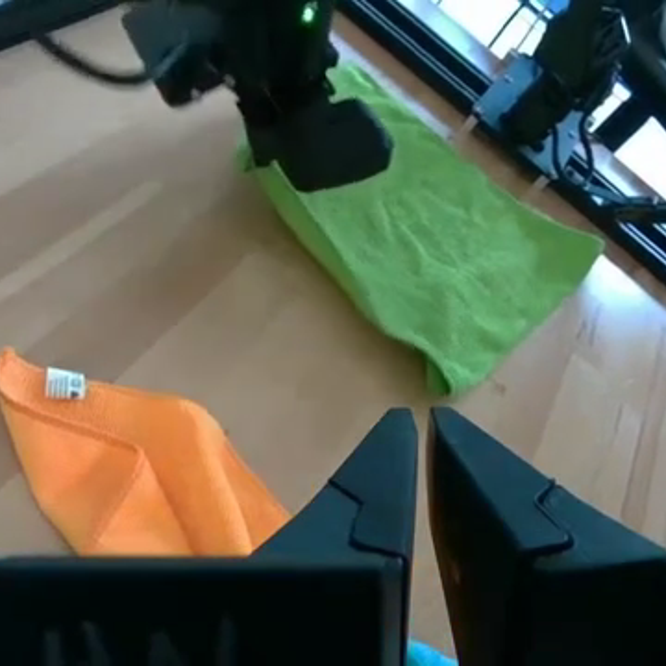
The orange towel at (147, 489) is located 25.7 cm from the end effector's fingertips.
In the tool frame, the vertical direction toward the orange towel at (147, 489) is down.
